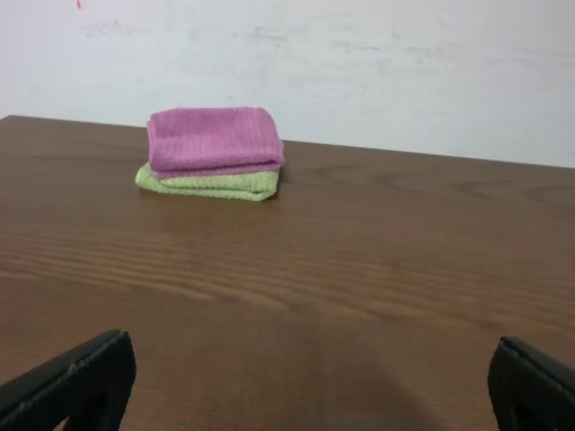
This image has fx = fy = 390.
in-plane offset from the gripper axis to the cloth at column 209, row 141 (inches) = left 4.8, then down 2.1
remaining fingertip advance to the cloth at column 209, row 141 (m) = 0.387
